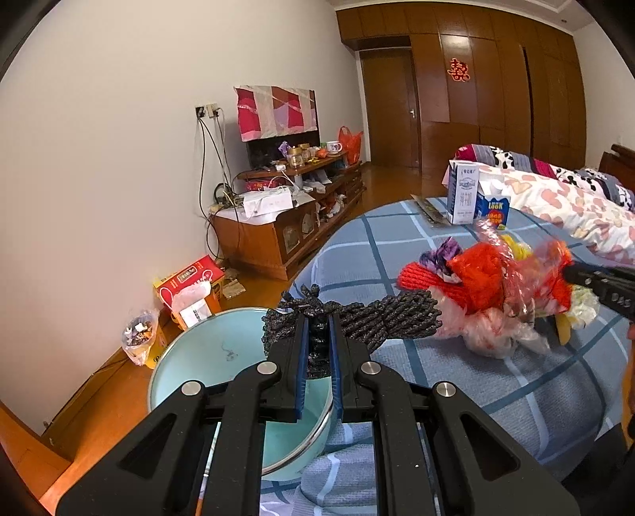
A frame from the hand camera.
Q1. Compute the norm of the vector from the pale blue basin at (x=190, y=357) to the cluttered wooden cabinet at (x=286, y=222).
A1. 1.1 meters.

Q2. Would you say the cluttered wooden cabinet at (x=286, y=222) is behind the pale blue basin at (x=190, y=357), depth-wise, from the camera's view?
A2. Yep.

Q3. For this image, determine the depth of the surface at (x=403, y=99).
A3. 3.1 meters.

